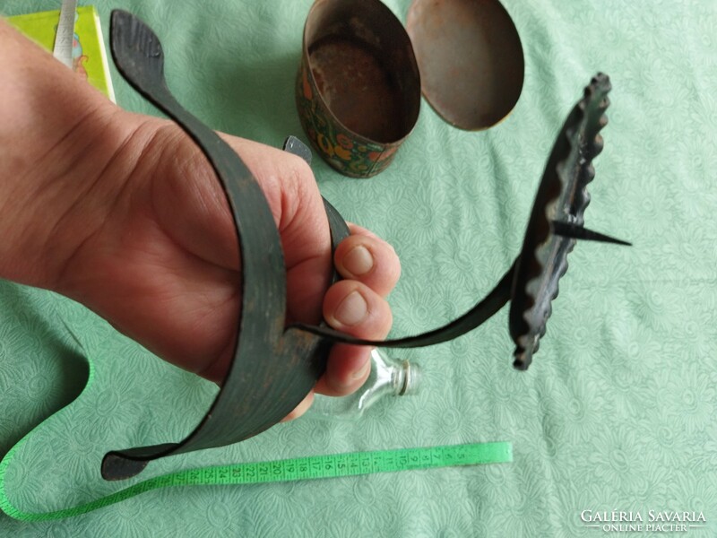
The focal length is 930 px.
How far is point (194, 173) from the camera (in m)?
0.54
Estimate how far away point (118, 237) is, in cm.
57.1
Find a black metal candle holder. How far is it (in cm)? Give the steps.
Location: (263, 265)
Edge pixels: (105, 455), (617, 240)
Span in pixels = √((617 - 105)² + (455 - 240)²) = 555 px
True span ≈ 23.8 cm
Distance = focal length × true span / span in pixels = 930 × 23.8 / 555 = 39.9 cm
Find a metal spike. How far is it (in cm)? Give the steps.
Location: (583, 233)
Edge pixels: (552, 226), (631, 245)
Span in pixels = √((631 - 552)² + (245 - 226)²) = 81 px
True span ≈ 3.1 cm
Distance = focal length × true span / span in pixels = 930 × 3.1 / 81 = 35.6 cm
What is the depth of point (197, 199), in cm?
54.6
